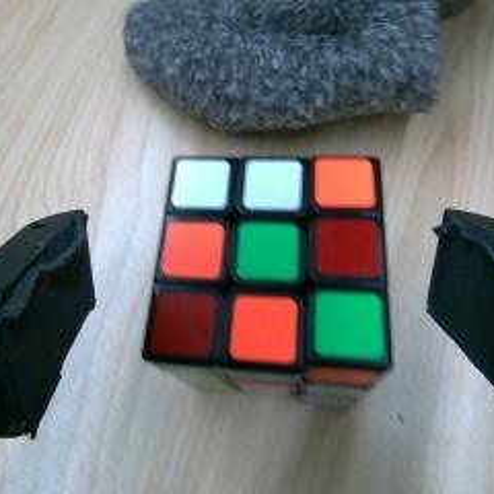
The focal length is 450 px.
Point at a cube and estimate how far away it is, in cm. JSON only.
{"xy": [268, 252], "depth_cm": 10.7}
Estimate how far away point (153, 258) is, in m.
0.176
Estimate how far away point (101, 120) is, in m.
0.210
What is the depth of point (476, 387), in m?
0.142
